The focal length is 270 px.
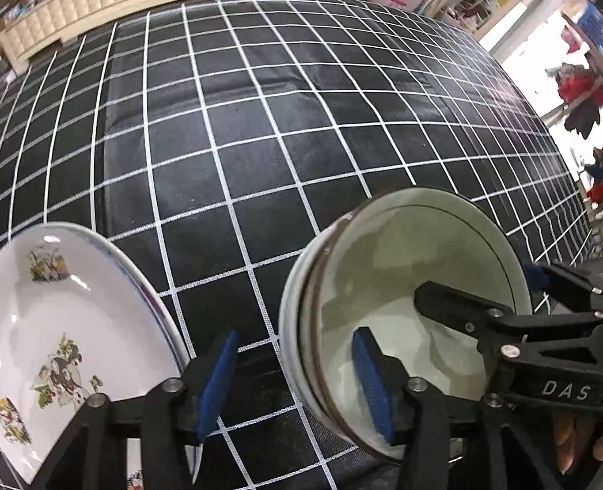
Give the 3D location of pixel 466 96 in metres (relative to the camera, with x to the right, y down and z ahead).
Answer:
(0.236, -0.215, 0.291)

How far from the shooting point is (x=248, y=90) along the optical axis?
0.205m

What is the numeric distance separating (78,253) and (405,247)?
16.4cm

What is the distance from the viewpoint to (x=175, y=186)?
16.8cm

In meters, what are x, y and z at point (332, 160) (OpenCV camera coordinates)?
(0.024, -0.065, 0.199)

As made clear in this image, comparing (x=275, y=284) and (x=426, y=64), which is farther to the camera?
(x=426, y=64)

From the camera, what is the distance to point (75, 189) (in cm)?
15.0

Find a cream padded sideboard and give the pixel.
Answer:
(112, 0)

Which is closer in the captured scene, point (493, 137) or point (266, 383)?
point (266, 383)

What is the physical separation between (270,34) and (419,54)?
220mm

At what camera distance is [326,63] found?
0.238 meters

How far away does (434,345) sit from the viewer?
136mm

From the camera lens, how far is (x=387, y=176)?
8.15 inches

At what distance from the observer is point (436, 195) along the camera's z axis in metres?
0.104

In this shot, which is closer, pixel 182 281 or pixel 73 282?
pixel 73 282

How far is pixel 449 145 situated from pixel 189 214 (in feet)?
0.844

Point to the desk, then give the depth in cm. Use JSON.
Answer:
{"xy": [245, 141], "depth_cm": 18.9}

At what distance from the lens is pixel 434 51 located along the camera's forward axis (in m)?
0.318
